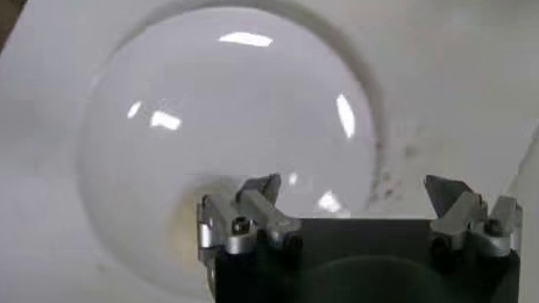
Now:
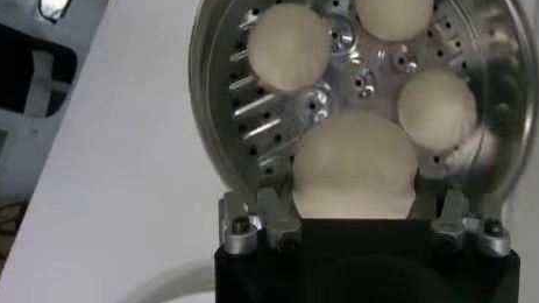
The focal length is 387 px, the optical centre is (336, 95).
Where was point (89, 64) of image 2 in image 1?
out of view
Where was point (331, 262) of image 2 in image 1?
on the gripper
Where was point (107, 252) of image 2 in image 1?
out of view
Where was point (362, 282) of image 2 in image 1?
on the gripper
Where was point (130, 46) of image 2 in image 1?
out of view
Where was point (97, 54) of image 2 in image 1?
out of view
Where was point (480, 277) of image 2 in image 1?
on the gripper
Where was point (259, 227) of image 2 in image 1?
on the gripper
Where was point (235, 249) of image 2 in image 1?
on the gripper
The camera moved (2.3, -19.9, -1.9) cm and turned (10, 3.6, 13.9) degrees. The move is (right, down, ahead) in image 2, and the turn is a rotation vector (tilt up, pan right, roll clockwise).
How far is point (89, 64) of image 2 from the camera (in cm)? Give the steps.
Match in image 1: out of view, so can't triangulate
Depth ≈ 46.4 cm
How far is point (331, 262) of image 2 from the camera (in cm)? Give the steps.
Match in image 1: it moves with the camera, so can't triangulate
Depth ≈ 13.7 cm
